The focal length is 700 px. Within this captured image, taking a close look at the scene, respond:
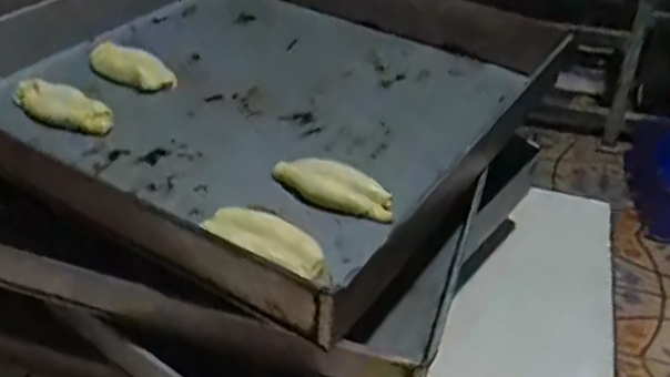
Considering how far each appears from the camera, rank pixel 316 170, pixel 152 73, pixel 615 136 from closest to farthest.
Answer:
1. pixel 316 170
2. pixel 152 73
3. pixel 615 136

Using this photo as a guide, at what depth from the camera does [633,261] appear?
83.99 inches

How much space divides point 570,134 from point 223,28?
1.94 m

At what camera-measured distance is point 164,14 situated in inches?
33.17

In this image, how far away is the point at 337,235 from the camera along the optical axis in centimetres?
53.1

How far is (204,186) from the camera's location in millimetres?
570

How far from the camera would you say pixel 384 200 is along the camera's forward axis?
1.793 ft

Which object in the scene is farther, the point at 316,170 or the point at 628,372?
the point at 628,372

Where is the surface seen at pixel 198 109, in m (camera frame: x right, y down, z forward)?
(-0.131, -0.076, 0.665)

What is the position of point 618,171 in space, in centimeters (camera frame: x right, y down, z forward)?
(105.2, -6.4, 258.3)

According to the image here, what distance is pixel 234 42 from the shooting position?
0.80m

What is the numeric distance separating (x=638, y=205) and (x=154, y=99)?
247.8 centimetres

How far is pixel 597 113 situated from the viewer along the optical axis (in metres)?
2.46

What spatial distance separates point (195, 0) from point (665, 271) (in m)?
1.79

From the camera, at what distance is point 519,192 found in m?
0.79

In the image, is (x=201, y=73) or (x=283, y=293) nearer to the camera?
(x=283, y=293)

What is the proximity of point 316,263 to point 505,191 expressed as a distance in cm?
36.7

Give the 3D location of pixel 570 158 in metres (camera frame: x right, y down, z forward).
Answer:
(0.894, -0.116, 2.640)

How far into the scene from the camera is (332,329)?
16.68 inches

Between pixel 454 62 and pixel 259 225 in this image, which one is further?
pixel 454 62

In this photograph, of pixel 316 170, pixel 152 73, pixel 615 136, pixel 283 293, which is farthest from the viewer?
pixel 615 136

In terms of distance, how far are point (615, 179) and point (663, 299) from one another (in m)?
0.73

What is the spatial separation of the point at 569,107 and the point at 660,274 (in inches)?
25.68
